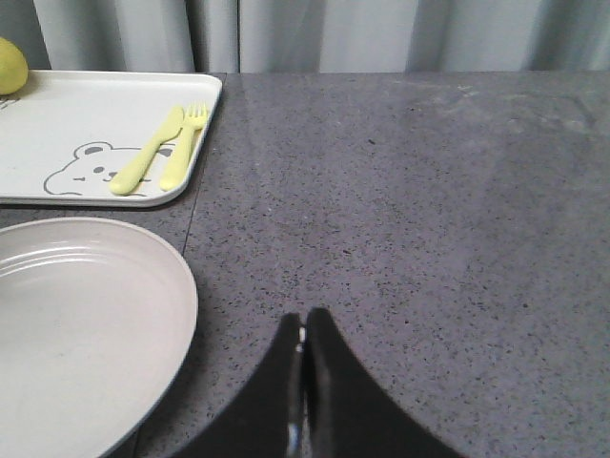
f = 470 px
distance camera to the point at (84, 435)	10 inches.
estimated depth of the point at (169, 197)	16 inches.
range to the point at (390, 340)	12 inches.
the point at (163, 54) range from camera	25 inches.
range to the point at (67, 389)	10 inches.
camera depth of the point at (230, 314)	12 inches.
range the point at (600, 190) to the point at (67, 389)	18 inches.
